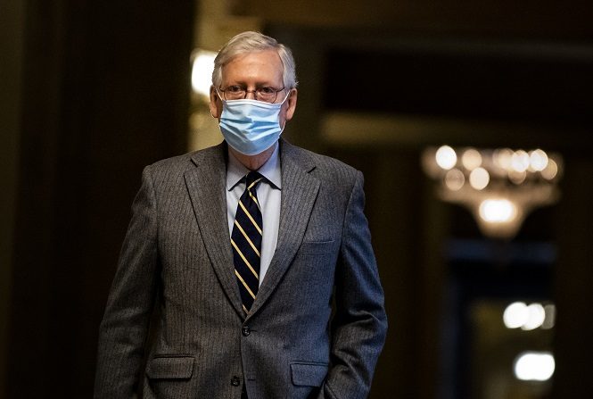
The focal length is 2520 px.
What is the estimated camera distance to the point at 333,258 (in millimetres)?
5867

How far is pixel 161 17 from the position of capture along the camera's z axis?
1145 centimetres

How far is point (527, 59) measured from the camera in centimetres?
1922

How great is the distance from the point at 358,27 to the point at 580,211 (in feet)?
31.2

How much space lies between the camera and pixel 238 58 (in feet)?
18.7

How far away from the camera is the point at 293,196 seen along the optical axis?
5833 millimetres

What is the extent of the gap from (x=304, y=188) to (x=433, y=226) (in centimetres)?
2455

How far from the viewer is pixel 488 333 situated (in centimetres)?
4485

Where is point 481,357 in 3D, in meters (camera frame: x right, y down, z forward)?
(3.22, 2.74, 43.84)

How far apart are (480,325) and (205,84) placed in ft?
108

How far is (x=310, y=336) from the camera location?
19.1ft

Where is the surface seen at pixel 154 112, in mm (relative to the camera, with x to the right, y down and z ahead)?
(-633, -390, 11259)

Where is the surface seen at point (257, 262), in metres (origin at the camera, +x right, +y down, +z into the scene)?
(-0.09, 0.14, 5.74)

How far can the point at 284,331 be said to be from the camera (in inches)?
225

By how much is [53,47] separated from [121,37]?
820 millimetres

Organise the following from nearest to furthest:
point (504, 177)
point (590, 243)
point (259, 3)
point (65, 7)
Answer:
point (65, 7), point (259, 3), point (590, 243), point (504, 177)

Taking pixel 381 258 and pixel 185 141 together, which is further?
pixel 381 258

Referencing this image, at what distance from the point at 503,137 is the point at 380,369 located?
24.8 feet

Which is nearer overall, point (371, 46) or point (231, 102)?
point (231, 102)

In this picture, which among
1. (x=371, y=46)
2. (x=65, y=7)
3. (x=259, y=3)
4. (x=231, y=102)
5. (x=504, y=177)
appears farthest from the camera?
(x=504, y=177)

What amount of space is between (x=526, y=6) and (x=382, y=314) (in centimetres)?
746

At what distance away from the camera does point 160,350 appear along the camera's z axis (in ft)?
18.9
